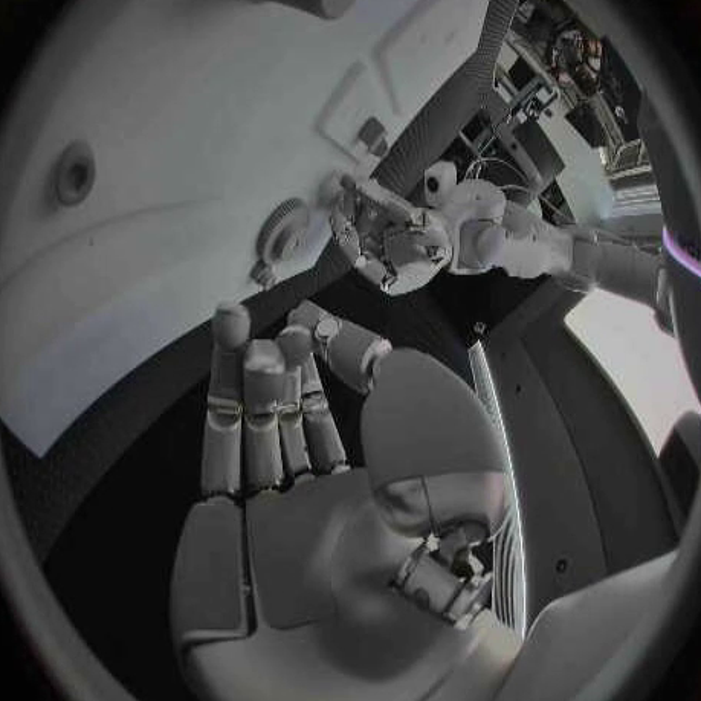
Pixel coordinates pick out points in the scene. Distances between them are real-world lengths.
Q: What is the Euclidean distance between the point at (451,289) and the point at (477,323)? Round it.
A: 57 centimetres
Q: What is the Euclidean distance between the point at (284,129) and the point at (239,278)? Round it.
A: 12 centimetres
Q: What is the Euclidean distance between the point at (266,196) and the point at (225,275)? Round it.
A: 7 centimetres
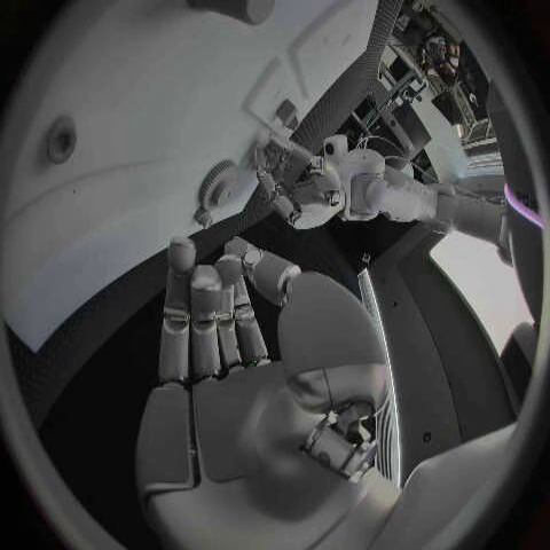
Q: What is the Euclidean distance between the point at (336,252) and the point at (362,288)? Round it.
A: 81 centimetres
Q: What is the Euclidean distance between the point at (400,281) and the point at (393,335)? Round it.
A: 66 centimetres
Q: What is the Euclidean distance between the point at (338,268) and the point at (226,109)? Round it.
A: 231 centimetres
